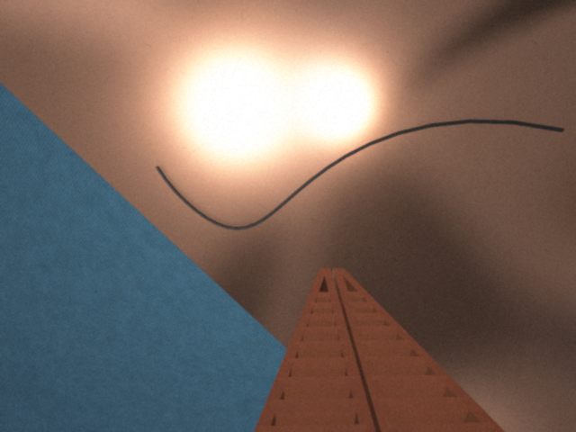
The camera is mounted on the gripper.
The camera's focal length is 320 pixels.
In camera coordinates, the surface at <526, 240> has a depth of 29.5 cm.
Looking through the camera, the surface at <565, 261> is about 29.6 cm away.
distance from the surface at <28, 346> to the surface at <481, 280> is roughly 253.8 cm
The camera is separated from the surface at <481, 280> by 31.6 cm.
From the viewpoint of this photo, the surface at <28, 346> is 194.8 cm away.
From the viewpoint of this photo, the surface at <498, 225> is 29.4 cm away.
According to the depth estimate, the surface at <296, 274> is 34.8 cm from the camera.
